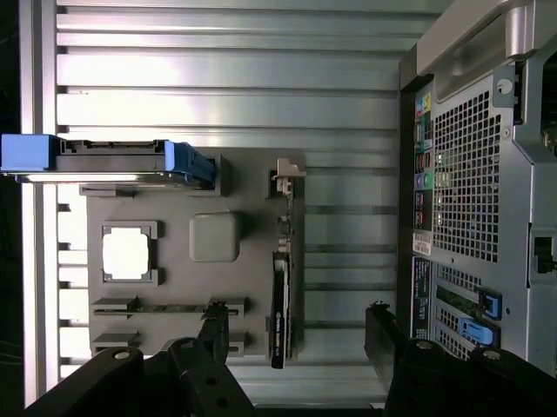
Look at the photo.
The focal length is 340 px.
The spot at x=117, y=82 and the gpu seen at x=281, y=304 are 28 centimetres apart.
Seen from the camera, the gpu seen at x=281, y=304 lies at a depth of 27 centimetres.
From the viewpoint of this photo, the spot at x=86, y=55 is 35 centimetres away.
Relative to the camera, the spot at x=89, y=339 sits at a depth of 35 centimetres.
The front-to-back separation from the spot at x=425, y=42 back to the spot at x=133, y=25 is 7 centimetres.
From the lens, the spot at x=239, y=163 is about 35 centimetres away.
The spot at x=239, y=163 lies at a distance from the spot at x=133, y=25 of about 18 centimetres.
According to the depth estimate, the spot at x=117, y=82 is 35 centimetres from the camera.
